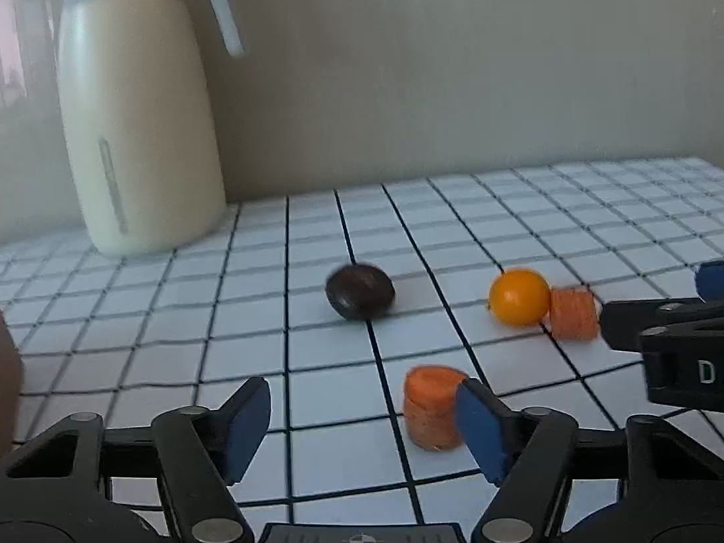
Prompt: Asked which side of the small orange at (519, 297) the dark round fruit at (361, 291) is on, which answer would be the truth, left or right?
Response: left

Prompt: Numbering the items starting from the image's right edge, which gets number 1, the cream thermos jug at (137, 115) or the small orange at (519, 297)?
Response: the small orange

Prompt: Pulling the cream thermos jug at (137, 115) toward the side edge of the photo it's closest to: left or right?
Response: left

